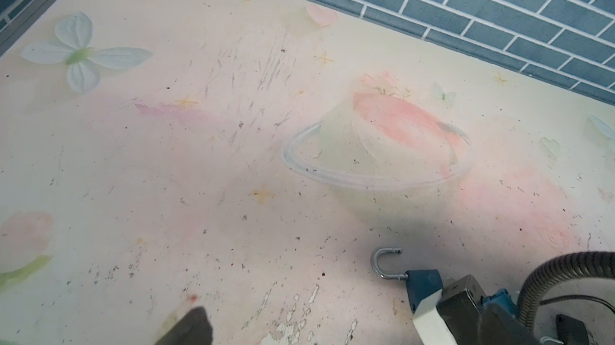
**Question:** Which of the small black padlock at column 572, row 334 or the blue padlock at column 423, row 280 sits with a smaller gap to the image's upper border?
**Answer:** the blue padlock

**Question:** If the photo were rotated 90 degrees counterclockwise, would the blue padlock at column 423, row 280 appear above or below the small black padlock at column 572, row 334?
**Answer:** below

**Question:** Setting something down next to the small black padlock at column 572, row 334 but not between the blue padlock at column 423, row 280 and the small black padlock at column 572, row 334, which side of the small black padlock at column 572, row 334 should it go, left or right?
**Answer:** right

